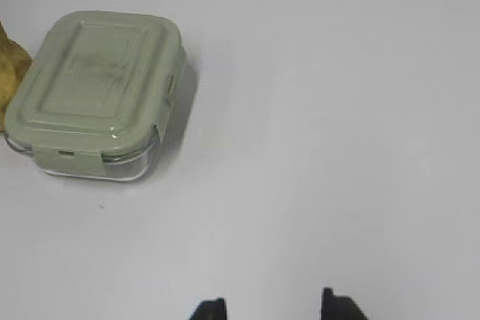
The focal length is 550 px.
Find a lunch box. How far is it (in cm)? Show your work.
Position in the image: (96, 91)
Endpoints: (27, 71), (170, 115)
Apparent span = sqrt((170 - 27)^2 + (115 - 71)^2) = 150 px
Physical span ≈ 10.5 cm
Depth = focal length * physical span / apparent span = 550 * 10.5 / 150 = 38.5 cm
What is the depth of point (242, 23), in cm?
51.7
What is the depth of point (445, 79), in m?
0.479
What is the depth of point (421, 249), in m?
0.384
